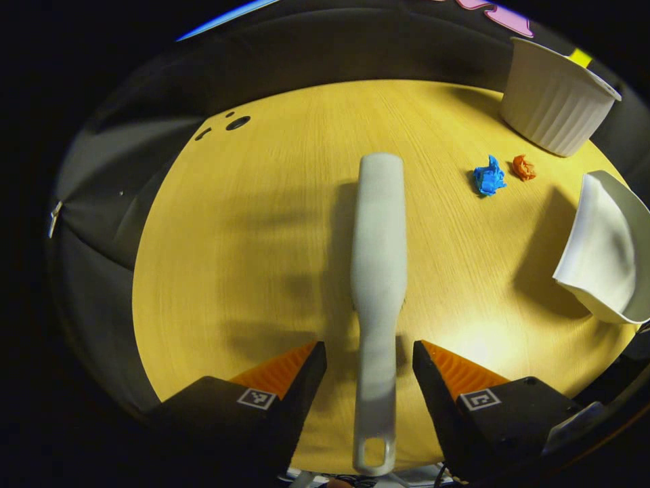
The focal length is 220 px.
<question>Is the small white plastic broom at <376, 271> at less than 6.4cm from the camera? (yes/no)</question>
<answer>No.</answer>
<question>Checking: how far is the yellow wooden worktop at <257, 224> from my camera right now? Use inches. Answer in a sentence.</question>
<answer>Measured from the camera, the yellow wooden worktop at <257, 224> is 8.6in away.</answer>
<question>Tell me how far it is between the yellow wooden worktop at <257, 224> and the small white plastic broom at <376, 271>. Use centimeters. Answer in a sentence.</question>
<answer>The segment joining the yellow wooden worktop at <257, 224> and the small white plastic broom at <376, 271> has a length of 14.8cm.</answer>
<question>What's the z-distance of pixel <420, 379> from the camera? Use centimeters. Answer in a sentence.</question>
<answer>The camera is separated from pixel <420, 379> by 9.9cm.</answer>
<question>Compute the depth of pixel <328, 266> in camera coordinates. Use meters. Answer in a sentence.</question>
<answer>Pixel <328, 266> sits 0.183m from the camera.</answer>
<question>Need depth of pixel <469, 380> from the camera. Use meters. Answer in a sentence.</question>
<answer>The camera sees pixel <469, 380> at a depth of 0.066m.</answer>
